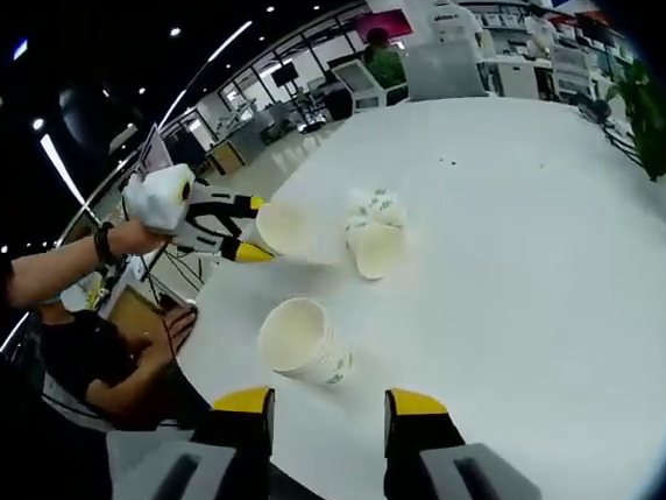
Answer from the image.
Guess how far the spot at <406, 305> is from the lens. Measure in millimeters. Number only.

293

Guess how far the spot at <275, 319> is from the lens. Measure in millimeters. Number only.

230

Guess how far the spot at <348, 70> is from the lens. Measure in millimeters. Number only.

1623

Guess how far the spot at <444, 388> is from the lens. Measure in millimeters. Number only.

203

